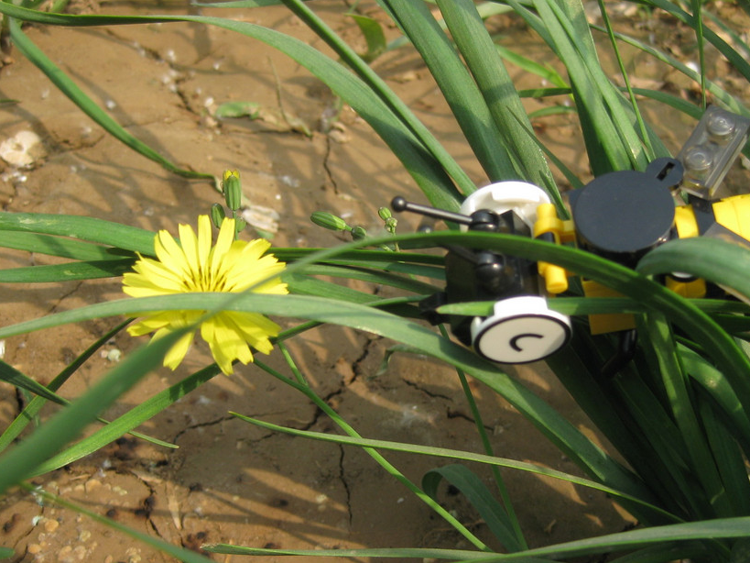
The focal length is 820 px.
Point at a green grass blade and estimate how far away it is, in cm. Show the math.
Pixel: (439, 453)
Edge pixels: (232, 414), (670, 515)
Size in pixels = sqrt((670 - 232)**2 + (515 - 414)**2) = 449 px
Actual size ~ 8.0 cm
Depth = focal length * actual size / size in pixels = 820 * 8.0 / 449 = 14.6 cm
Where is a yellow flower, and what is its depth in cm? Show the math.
Pixel: (209, 278)
Edge pixels: (139, 254), (279, 329)
Size in pixels = sqrt((279 - 139)**2 + (329 - 254)**2) = 159 px
Actual size ~ 2.8 cm
Depth = focal length * actual size / size in pixels = 820 * 2.8 / 159 = 14.4 cm
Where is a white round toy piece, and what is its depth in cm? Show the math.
Pixel: (520, 330)
Edge pixels: (472, 337), (570, 324)
Size in pixels = sqrt((570 - 472)**2 + (337 - 324)**2) = 99 px
Actual size ~ 1.5 cm
Depth = focal length * actual size / size in pixels = 820 * 1.5 / 99 = 12.4 cm
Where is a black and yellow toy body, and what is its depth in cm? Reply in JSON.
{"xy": [696, 220], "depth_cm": 12.7}
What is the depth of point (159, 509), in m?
0.19
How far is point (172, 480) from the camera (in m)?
0.20
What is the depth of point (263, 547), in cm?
19.0
